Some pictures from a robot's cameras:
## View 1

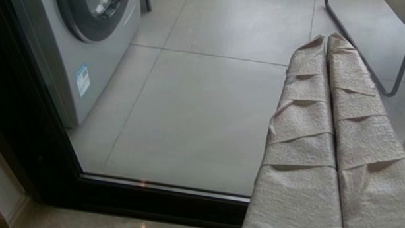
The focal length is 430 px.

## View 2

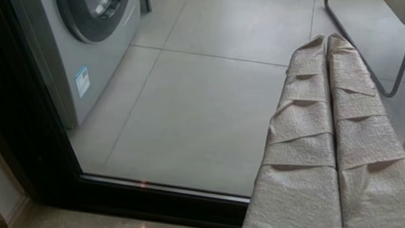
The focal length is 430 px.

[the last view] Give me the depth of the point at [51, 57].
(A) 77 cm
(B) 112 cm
(B) 112 cm

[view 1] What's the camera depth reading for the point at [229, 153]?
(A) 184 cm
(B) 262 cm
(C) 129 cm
(C) 129 cm

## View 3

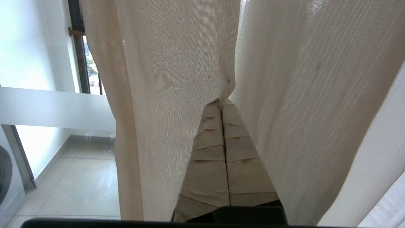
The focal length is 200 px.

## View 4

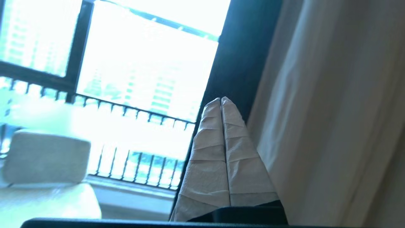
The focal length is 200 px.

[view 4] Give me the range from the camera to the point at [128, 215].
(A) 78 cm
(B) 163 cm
(B) 163 cm

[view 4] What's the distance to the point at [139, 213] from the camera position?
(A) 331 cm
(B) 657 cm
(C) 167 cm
(C) 167 cm

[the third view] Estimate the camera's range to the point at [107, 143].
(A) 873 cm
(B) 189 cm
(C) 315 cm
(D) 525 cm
(B) 189 cm

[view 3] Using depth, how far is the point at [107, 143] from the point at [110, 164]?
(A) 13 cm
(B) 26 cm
(B) 26 cm

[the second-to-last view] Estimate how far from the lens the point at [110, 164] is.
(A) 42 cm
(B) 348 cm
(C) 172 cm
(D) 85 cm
(C) 172 cm

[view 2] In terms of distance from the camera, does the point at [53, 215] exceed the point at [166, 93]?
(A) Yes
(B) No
(B) No

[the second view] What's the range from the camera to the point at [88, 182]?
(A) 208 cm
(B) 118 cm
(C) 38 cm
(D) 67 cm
(B) 118 cm

